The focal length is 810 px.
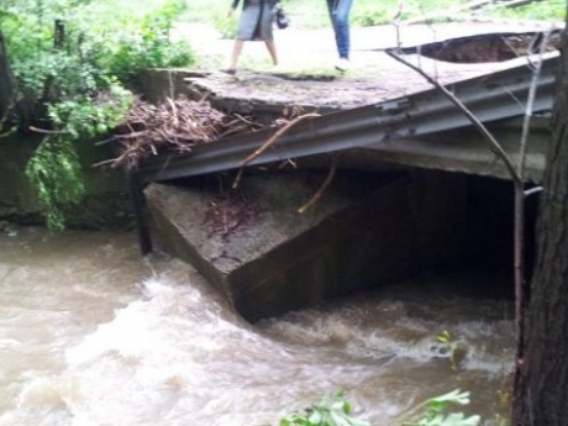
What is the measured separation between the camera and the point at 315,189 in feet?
24.8

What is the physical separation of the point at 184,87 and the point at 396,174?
2.54m

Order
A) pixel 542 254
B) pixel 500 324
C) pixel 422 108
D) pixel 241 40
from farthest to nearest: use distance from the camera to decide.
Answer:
pixel 241 40
pixel 500 324
pixel 422 108
pixel 542 254

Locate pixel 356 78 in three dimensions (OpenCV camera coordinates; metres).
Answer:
(0.71, -1.32, 7.94)

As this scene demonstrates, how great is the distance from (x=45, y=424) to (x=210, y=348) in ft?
5.19

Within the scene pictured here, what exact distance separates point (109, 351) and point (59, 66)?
12.0 ft

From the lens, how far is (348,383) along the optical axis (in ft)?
20.7

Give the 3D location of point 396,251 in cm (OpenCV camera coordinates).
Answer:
(112, 38, 806)

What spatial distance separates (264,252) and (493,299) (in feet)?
7.53

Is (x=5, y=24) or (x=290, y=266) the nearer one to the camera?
(x=290, y=266)

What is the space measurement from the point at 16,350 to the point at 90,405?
1.27m

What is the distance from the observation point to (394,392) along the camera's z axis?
6.14m

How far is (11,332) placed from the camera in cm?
729

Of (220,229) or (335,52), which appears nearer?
(220,229)

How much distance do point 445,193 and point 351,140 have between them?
6.65 ft

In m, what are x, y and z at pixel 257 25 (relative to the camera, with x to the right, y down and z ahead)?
(-0.28, -1.98, 8.56)

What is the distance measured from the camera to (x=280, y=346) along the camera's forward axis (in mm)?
7072

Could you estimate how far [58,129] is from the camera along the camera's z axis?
8.92 m

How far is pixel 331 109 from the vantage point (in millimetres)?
6911

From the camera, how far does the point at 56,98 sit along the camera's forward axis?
30.5 ft

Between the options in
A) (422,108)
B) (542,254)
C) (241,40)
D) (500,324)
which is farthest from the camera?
(241,40)

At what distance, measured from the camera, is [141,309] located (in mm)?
7627
